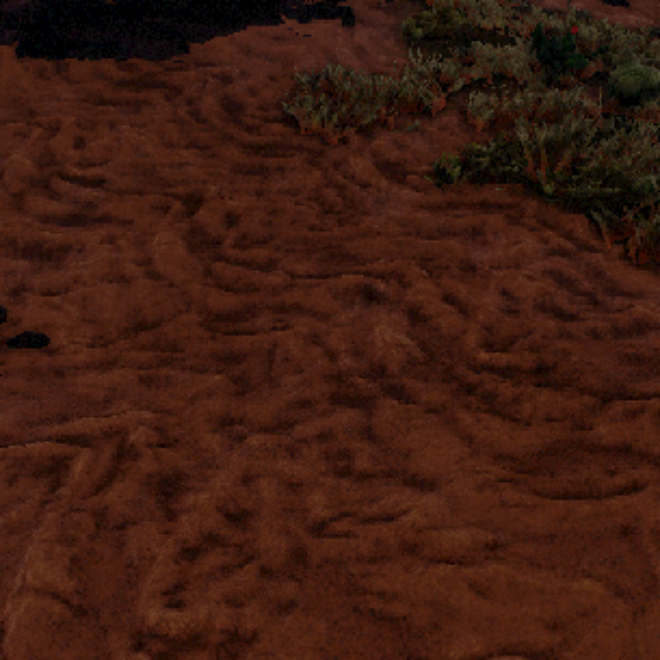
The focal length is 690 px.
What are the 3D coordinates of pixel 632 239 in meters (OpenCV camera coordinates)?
(1.40, -0.41, 3.17)

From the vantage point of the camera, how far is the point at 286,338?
2628 millimetres

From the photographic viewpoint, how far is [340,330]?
2.70 m

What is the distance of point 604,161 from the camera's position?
400 centimetres

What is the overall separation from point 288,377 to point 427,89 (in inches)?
127

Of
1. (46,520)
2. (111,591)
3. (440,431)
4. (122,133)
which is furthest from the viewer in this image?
(122,133)

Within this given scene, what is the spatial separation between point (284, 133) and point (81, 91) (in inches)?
60.9

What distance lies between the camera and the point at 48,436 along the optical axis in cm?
226

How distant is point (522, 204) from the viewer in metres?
3.63

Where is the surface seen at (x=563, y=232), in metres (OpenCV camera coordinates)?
(1.13, -0.46, 3.32)

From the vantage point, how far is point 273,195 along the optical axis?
3853 millimetres

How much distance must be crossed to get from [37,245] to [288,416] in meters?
1.88

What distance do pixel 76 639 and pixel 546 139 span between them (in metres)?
3.37

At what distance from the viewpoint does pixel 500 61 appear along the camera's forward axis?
555 cm

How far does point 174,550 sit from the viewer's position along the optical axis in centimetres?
178

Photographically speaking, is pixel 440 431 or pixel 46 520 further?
pixel 440 431

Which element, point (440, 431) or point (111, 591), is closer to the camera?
point (111, 591)

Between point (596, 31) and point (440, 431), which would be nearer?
point (440, 431)

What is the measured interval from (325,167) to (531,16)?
3.46m

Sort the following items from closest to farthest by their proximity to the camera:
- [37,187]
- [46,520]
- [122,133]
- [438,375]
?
[46,520] < [438,375] < [37,187] < [122,133]

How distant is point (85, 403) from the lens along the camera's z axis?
241 centimetres

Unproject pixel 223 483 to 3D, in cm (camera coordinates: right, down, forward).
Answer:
(-30, 45, 197)

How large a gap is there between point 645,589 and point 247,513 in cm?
104
